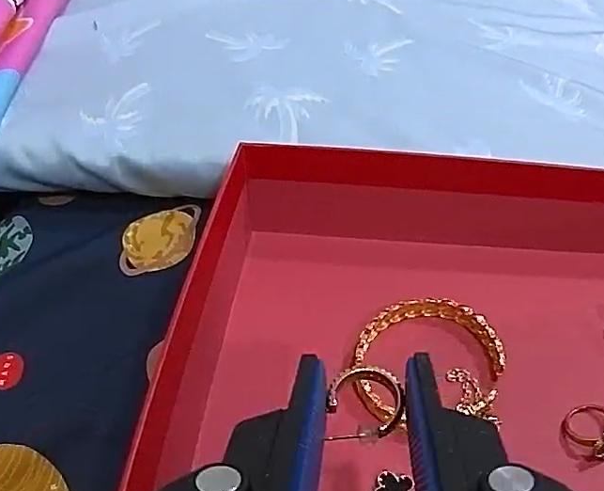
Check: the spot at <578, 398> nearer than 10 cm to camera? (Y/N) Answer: N
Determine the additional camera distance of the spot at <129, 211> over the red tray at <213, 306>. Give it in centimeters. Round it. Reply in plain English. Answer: The depth of the spot at <129, 211> exceeds that of the red tray at <213, 306> by 7 cm.
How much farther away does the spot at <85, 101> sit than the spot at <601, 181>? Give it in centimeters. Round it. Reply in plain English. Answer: In this image, the spot at <85, 101> is behind the spot at <601, 181> by roughly 7 cm.
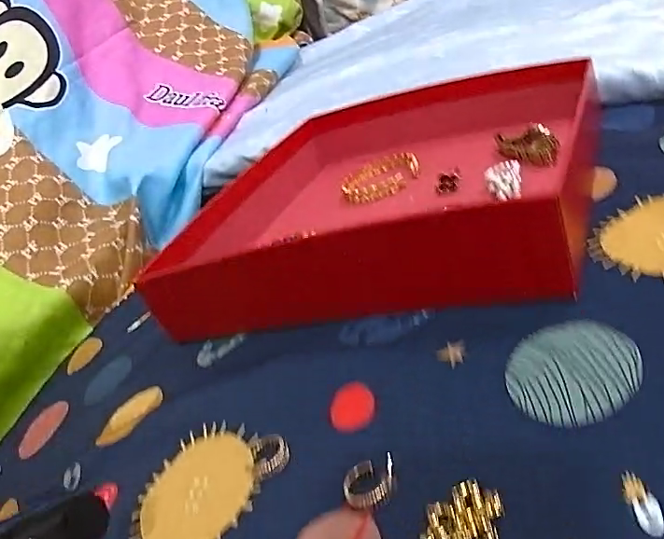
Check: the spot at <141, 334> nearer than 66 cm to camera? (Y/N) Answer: Y
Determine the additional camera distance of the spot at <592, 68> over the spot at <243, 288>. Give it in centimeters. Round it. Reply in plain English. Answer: The depth of the spot at <592, 68> exceeds that of the spot at <243, 288> by 7 cm.
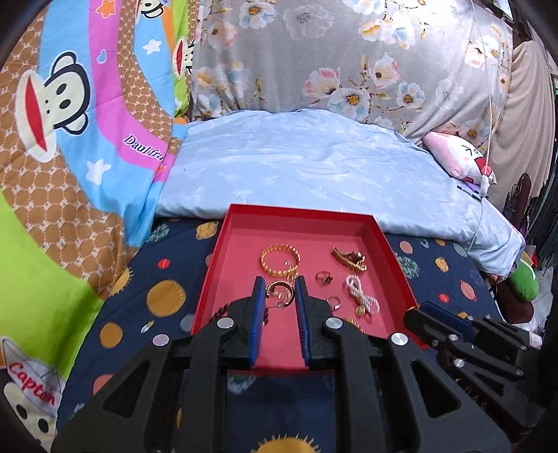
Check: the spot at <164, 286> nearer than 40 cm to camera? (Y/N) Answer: Y
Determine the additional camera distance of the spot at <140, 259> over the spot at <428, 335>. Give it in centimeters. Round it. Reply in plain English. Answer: The depth of the spot at <140, 259> exceeds that of the spot at <428, 335> by 18 cm.
